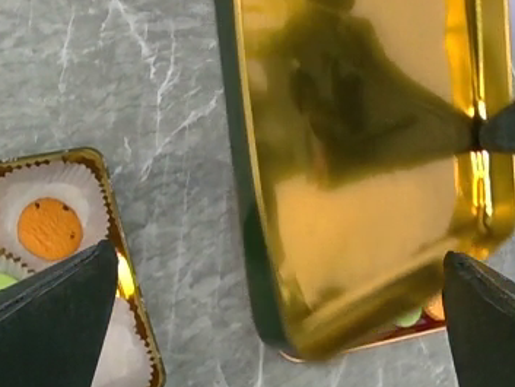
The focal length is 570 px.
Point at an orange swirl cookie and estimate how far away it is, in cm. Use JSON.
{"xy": [47, 225], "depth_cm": 38.9}
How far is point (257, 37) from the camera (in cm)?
17.3
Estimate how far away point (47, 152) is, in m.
0.42
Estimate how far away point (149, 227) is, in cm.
44.3
